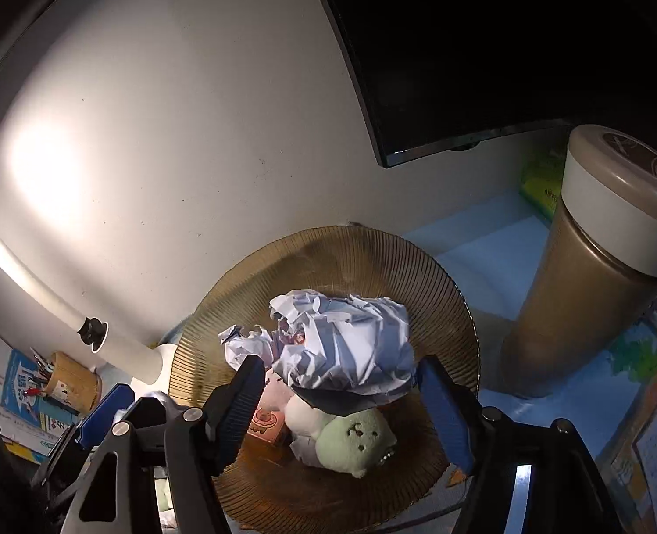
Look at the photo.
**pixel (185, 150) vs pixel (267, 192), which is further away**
Seen from the camera, of pixel (185, 150) and pixel (267, 192) the further one is pixel (267, 192).

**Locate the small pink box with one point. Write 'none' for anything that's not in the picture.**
(266, 421)

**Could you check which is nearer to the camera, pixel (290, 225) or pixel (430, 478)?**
Between pixel (290, 225) and pixel (430, 478), the one closer to the camera is pixel (430, 478).

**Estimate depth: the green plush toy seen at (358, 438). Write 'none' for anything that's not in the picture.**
The distance from the camera to the green plush toy seen at (358, 438) is 5.5 inches.

